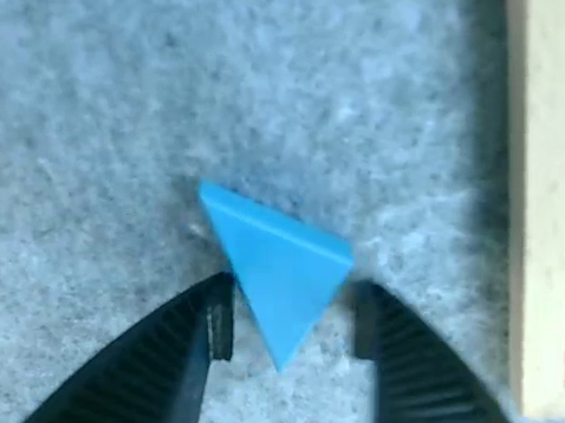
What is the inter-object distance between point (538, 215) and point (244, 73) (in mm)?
60

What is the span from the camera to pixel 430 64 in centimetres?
9.5

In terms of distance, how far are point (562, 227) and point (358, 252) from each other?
38mm

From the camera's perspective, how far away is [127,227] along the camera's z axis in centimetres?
11.3

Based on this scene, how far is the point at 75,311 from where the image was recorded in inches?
4.90

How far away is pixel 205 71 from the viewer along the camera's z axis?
0.318ft

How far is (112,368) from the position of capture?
0.090 metres

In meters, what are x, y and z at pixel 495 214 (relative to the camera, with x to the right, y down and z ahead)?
(0.043, 0.001, 0.110)

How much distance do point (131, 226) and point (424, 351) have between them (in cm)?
6.4

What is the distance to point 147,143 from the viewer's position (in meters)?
0.104

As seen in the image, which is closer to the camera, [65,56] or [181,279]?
[65,56]

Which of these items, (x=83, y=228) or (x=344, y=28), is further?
(x=83, y=228)

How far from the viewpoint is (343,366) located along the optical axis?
13.1cm

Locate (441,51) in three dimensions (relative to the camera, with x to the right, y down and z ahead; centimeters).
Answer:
(2.8, -2.8, 9.4)

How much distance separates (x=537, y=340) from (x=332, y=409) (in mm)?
52

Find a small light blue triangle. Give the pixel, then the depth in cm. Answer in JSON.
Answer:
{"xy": [278, 262], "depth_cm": 10.6}

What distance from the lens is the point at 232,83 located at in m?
0.098
